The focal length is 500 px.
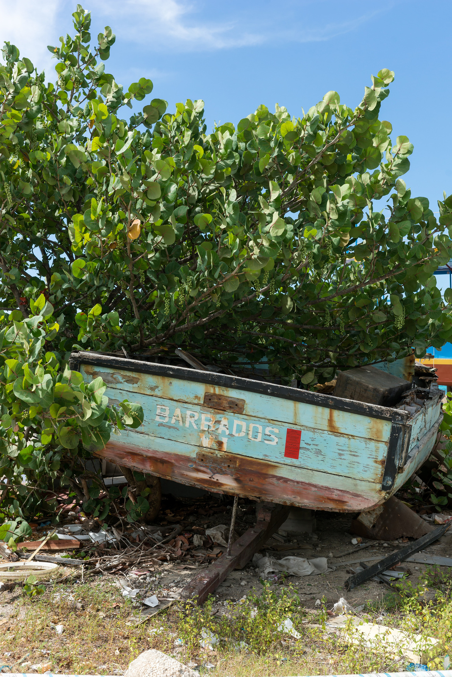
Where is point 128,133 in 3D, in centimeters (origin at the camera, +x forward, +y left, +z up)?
(396, 76, 162)

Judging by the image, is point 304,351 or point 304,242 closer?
point 304,242

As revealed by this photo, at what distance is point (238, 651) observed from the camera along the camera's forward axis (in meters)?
2.79

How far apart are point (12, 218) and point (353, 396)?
3398 mm

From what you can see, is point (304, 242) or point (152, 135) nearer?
point (304, 242)

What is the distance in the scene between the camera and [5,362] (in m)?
2.57

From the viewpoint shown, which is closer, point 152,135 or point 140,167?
point 140,167

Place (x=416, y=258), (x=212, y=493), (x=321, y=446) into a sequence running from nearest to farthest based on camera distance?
(x=321, y=446) → (x=416, y=258) → (x=212, y=493)

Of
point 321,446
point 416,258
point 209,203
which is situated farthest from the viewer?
point 209,203

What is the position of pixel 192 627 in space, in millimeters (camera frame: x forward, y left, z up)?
(2941, 193, -1692)

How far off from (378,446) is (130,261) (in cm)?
216

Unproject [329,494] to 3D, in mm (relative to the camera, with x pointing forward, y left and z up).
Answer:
(3432, -708, -1067)

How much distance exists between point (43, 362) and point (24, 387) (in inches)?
17.0

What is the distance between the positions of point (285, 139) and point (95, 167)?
1442 millimetres

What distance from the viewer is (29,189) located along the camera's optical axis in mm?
4332

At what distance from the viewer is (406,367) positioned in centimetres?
623

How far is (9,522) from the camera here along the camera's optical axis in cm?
367

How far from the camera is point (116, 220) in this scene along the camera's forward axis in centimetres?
367

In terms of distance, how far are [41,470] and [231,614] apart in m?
1.98

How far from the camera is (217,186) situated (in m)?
4.29

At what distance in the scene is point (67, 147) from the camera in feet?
13.4

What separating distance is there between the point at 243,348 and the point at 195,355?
1.92 ft

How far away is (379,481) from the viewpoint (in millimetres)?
3285
